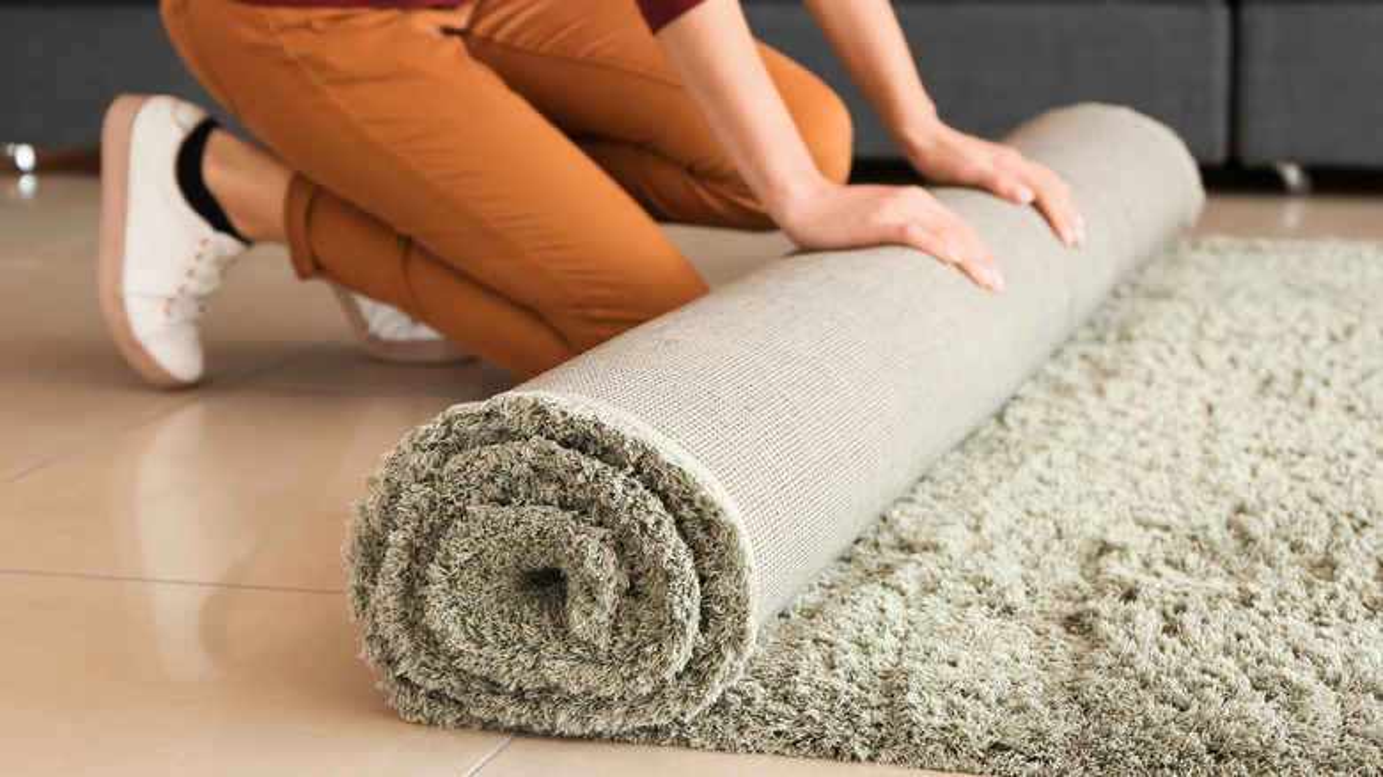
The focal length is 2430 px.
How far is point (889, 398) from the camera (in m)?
1.801
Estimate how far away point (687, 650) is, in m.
1.576
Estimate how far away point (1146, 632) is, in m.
1.650
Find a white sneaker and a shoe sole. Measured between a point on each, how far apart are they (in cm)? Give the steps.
White sneaker: pixel (155, 240), depth ~ 226.4 cm
Shoe sole: pixel (114, 240), depth ~ 226.7 cm
Gap in the image plane ~ 3.9 cm
Depth gap = 226.7 - 226.4 = 0.3 cm
Distance = sqrt(gap in the image plane**2 + depth gap**2) = sqrt(3.9**2 + 0.3**2) = 3.9 cm
